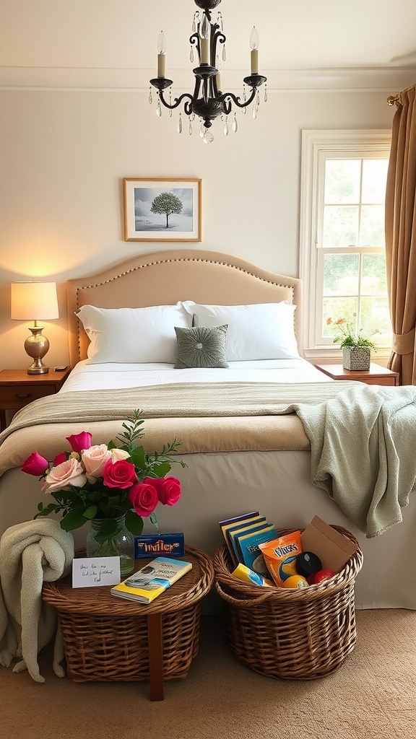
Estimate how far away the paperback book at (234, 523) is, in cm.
219.7
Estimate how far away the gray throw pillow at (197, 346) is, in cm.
390.0
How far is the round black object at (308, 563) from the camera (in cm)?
212.3
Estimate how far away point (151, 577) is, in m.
1.941
